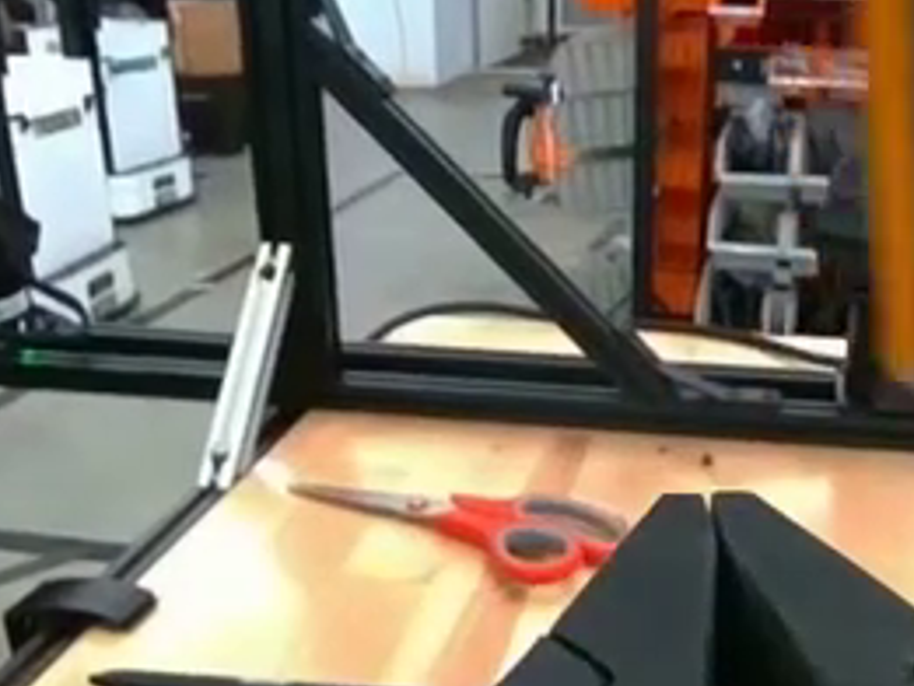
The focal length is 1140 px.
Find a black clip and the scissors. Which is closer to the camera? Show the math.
Black clip: pixel (64, 607), depth ~ 48.9 cm
Scissors: pixel (537, 533), depth ~ 55.2 cm
Compare the depths: 48.9 < 55.2
Answer: black clip
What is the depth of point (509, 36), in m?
4.626
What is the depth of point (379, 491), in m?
0.603
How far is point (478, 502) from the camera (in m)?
0.577
